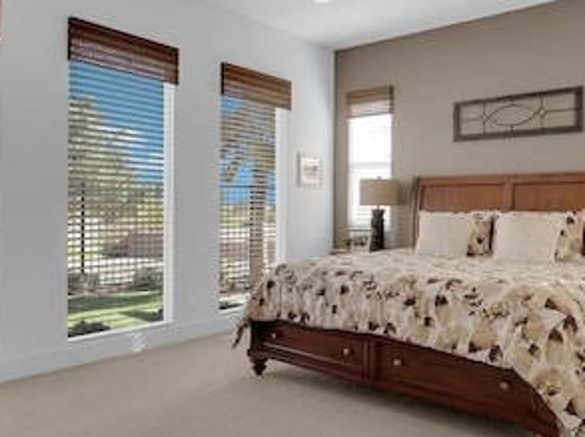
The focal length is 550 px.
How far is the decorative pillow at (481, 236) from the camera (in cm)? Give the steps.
Edge pixels: (485, 210), (480, 257)
Physical span ≈ 37.9 cm
Span in the image = √((485 − 480)² + (257 − 210)²) = 47 px
Distance = focal length × physical span ÷ span in the image = 550 × 37.9 ÷ 47 = 443.5 cm
